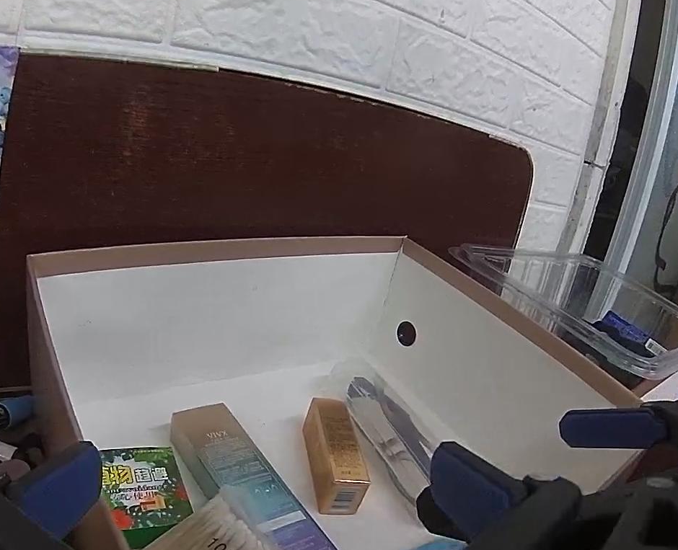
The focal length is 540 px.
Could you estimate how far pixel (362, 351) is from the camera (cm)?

About 46.9 cm.

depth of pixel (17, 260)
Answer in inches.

Its depth is about 11.1 in.

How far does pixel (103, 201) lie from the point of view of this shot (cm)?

30.2 cm, roughly.

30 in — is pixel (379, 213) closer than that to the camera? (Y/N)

Y.

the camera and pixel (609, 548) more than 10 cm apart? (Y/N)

N.

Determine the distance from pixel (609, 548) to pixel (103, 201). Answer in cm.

Straight line: 31.1 cm.

